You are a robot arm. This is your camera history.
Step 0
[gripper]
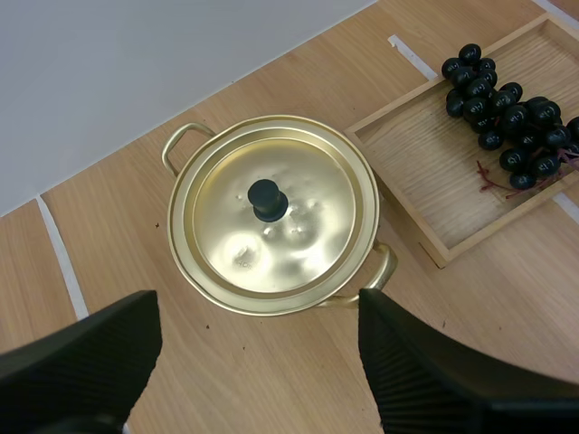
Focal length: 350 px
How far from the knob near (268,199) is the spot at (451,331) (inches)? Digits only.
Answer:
7.6
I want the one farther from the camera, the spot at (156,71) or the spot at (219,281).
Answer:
spot at (156,71)
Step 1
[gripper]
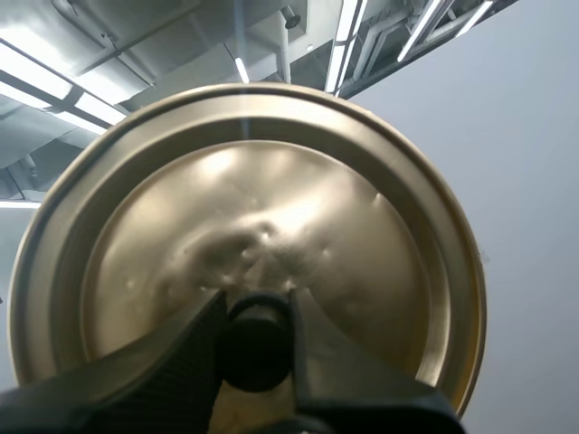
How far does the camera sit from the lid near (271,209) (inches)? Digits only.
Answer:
5.7
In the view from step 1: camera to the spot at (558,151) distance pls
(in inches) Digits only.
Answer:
16.8
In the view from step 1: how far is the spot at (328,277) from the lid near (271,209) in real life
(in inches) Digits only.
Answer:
1.4
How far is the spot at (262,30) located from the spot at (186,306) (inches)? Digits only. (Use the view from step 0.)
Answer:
12.1
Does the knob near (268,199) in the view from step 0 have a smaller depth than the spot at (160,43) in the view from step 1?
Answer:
Yes
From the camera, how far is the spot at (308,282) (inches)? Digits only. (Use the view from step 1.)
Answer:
5.6
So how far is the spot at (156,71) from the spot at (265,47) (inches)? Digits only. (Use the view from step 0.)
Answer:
5.1
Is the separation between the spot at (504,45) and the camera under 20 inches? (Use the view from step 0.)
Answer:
Yes
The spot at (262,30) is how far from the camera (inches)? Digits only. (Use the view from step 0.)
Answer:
15.4
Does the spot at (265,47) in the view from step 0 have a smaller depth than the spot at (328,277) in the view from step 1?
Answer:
No
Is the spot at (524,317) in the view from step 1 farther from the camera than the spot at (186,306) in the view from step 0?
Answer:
Yes
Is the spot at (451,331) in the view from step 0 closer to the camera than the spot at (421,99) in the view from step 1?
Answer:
Yes
